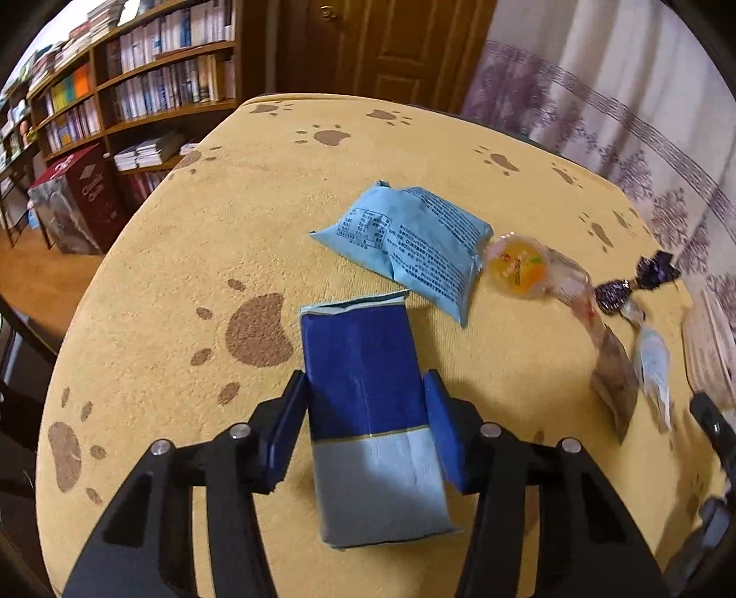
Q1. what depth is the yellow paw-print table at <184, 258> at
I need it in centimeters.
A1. 16.3 cm

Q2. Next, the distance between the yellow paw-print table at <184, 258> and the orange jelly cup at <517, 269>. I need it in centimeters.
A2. 22.4 cm

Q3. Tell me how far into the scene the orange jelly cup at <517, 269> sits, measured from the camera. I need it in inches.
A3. 6.5 in

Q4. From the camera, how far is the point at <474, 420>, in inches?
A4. 3.2 in

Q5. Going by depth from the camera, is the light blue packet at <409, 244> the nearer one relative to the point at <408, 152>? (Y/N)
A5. Y

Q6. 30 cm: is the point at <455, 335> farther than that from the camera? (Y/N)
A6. N

